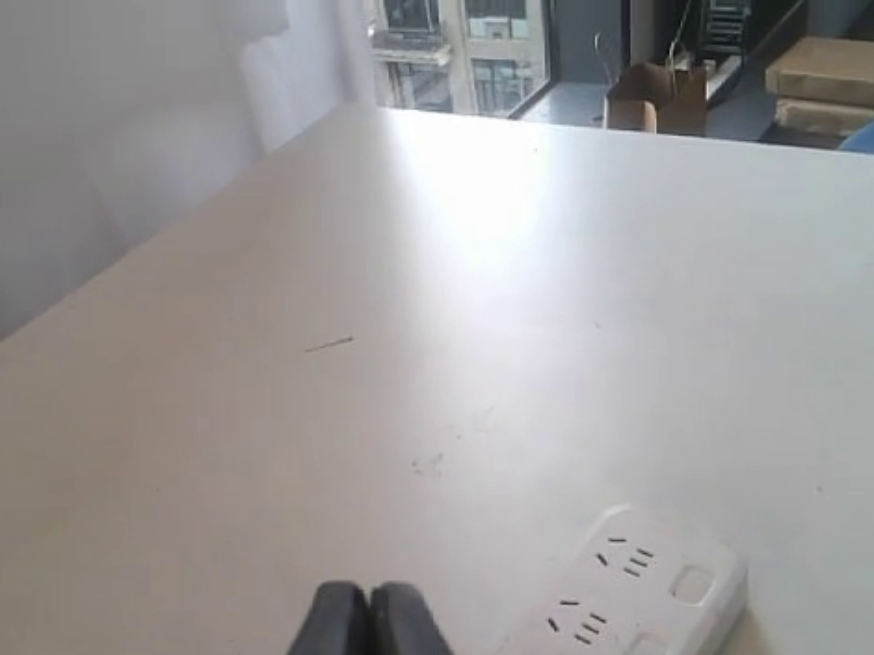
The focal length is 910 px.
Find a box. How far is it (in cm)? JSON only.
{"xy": [653, 101], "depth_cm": 163.7}
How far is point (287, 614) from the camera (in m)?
0.439
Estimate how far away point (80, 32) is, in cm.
72.0
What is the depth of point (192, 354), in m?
0.634
